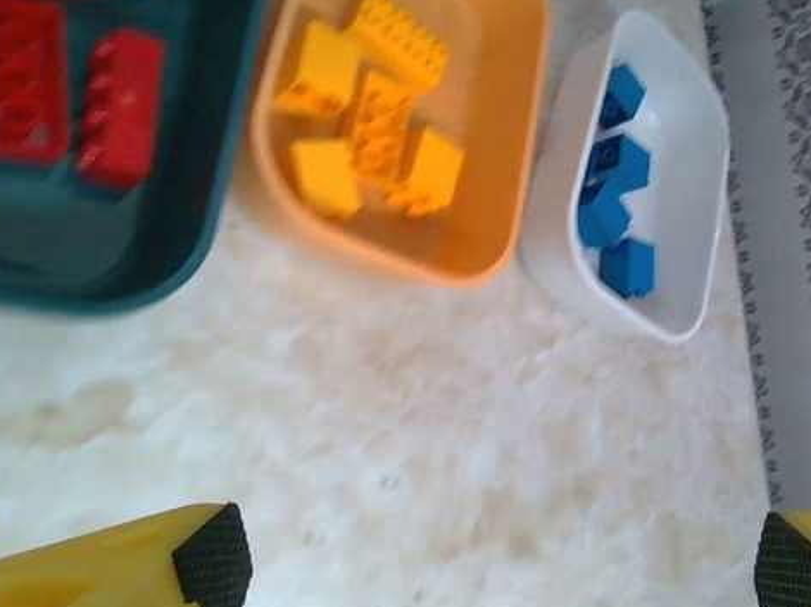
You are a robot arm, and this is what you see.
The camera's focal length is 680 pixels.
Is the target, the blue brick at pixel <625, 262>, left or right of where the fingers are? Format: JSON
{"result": "right"}
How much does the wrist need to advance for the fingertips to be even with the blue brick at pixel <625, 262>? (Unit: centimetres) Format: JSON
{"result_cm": 41.6}
